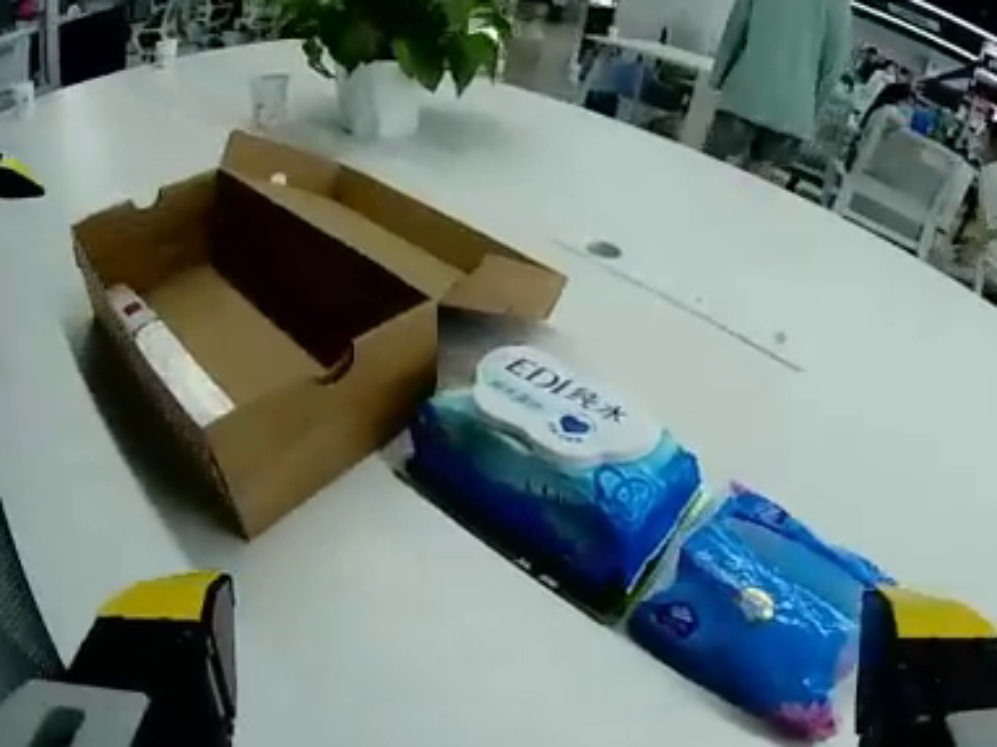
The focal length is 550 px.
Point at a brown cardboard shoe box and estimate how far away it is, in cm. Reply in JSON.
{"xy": [303, 277], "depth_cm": 37.8}
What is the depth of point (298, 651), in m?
0.213
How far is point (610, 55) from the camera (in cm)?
410.5
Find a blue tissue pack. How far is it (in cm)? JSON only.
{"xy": [540, 456], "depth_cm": 26.4}
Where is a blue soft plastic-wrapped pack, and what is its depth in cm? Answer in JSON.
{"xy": [756, 620], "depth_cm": 21.8}
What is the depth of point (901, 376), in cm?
51.3
